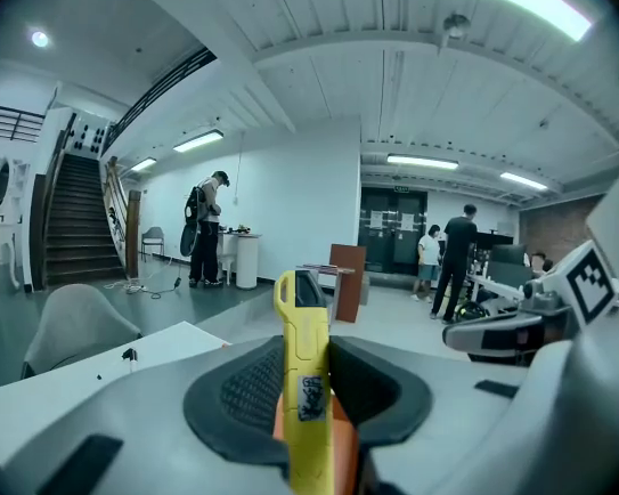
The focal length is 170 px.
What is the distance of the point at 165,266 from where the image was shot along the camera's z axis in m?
2.918

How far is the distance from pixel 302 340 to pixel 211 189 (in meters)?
2.442

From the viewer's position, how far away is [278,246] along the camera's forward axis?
2.604m

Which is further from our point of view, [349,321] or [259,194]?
[259,194]

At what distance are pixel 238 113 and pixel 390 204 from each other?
419.5 centimetres

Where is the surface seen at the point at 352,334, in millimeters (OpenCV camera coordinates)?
(523, 1047, 1899)

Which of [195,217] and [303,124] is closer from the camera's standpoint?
[195,217]

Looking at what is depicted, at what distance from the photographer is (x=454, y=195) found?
3.908m

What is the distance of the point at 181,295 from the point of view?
5.674 feet

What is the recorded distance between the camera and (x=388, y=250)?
15.076ft

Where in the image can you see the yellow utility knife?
(308, 399)

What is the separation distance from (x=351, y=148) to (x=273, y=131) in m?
1.400

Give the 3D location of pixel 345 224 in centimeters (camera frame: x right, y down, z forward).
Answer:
(50.2, -32.3, 233.3)

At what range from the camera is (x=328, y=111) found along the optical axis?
2.197 meters

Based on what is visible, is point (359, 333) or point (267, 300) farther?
point (267, 300)

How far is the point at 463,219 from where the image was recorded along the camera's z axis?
80.13 inches

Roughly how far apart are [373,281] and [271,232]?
10.439ft

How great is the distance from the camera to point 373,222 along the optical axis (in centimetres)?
468.6
